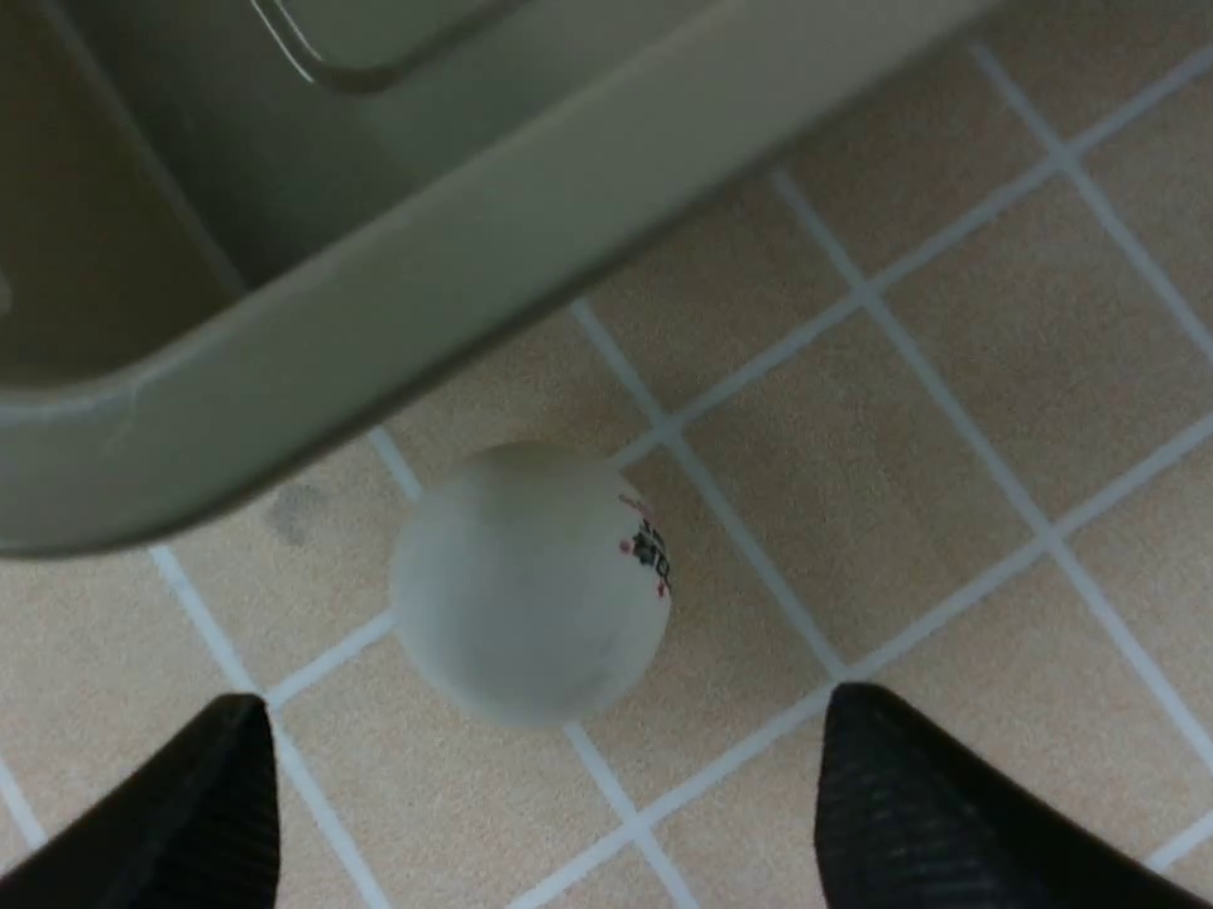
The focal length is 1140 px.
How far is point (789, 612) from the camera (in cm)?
18.0
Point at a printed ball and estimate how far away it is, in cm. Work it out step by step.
Position in the image: (532, 585)
Endpoints: (531, 442), (531, 727)
Apparent size = 727 - 442 = 285 px
Physical size ~ 3.8 cm
Depth = focal length * physical size / apparent size = 1140 * 3.8 / 285 = 15.2 cm
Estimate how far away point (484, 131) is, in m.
0.188
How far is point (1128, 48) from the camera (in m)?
0.189
